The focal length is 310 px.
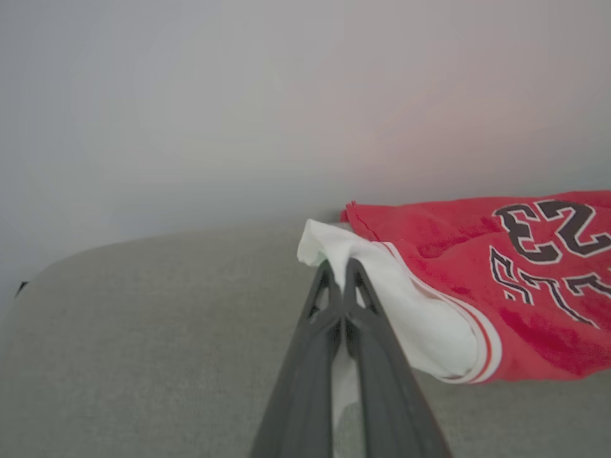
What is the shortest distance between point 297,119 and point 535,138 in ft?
1.004

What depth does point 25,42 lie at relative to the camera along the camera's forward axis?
30.2 cm

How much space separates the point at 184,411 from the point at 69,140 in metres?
0.356

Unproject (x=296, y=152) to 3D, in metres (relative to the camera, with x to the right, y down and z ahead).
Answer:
(-0.010, -0.096, 0.400)

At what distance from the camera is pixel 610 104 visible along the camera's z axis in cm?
32.3

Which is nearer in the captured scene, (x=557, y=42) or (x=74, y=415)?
(x=74, y=415)

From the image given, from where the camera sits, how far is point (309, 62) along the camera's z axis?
12.14 inches

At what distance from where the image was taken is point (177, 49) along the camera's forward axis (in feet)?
0.998

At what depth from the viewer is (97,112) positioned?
0.364 meters

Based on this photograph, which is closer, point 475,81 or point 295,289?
point 295,289

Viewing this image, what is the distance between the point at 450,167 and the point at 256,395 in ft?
1.213

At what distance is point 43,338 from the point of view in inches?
10.12

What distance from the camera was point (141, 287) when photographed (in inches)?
10.58

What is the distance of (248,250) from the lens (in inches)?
10.88

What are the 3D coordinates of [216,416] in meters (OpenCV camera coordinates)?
(-0.058, 0.123, 0.204)

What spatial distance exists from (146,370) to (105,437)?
1.80 inches

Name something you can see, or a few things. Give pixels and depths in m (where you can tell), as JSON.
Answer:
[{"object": "shirt", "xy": [573, 286]}, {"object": "pale wall", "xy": [191, 95], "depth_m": 0.344}]

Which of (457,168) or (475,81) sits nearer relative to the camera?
(475,81)
